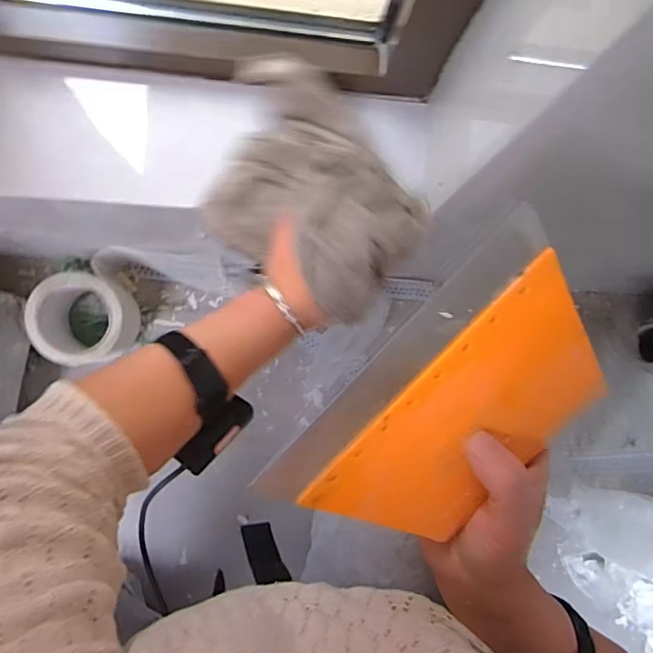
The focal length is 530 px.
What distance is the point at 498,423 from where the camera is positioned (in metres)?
0.271

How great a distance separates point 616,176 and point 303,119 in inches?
21.64

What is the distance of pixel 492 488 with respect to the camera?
0.258 m

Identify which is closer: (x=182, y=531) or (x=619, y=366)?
(x=182, y=531)

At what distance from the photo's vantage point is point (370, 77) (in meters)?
0.479

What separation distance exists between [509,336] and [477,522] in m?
0.105

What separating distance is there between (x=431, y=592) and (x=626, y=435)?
613 mm

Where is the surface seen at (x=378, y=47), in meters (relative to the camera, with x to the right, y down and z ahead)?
(0.046, -0.244, 0.470)

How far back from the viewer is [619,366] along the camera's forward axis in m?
0.811

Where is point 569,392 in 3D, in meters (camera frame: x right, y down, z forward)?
(0.128, 0.035, 0.273)

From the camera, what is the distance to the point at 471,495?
0.926 ft

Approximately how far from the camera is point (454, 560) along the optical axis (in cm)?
29.9

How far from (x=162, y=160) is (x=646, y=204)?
0.647 m

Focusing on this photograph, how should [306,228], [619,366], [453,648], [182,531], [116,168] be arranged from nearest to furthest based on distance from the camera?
[453,648]
[306,228]
[116,168]
[182,531]
[619,366]

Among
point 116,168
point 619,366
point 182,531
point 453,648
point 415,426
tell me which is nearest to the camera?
point 415,426

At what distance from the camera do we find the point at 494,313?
237 millimetres

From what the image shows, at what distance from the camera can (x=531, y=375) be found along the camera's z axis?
0.863ft

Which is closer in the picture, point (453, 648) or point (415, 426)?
point (415, 426)

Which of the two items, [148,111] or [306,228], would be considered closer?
[306,228]

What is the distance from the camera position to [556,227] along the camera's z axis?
2.930 feet

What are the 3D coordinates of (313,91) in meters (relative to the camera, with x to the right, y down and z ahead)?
(-0.011, -0.200, 0.457)

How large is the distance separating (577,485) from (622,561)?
117 millimetres

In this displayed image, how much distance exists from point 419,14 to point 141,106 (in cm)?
25.4
